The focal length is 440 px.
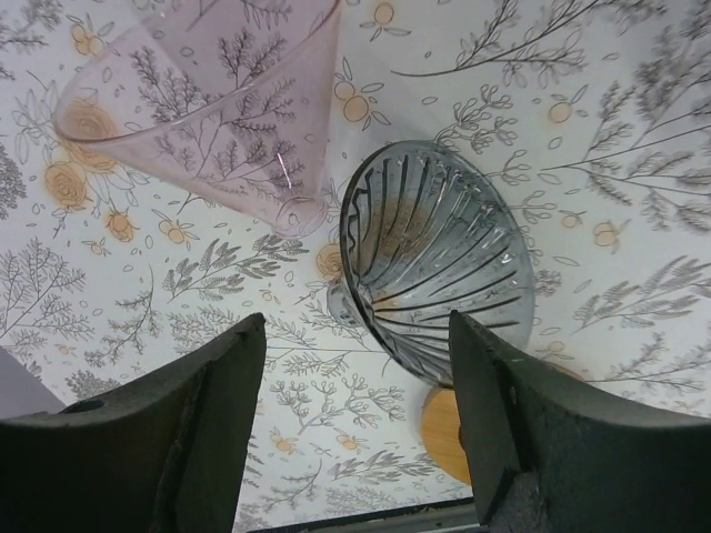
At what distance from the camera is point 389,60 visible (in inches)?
7.78

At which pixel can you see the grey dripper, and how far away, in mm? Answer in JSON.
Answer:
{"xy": [428, 257], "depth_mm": 242}

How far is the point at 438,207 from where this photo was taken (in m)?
0.23

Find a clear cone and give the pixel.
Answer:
(207, 101)

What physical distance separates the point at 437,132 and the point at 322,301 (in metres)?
0.12

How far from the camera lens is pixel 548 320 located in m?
0.25

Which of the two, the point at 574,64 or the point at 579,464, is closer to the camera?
the point at 579,464

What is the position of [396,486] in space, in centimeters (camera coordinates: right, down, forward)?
(2.8, 17.9, 35.4)

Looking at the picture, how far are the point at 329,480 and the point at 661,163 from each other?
1.078ft

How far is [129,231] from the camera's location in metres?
0.28

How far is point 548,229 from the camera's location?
0.732 feet

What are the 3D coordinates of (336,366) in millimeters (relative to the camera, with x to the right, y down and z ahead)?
(-18, 68, 299)

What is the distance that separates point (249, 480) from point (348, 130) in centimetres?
32.6

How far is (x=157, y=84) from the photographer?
0.732 feet

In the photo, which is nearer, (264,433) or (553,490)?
(553,490)

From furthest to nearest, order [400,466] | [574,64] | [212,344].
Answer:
[400,466] → [574,64] → [212,344]

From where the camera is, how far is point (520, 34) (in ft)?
0.60

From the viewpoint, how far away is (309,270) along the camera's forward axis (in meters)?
0.26

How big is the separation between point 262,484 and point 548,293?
0.996 ft
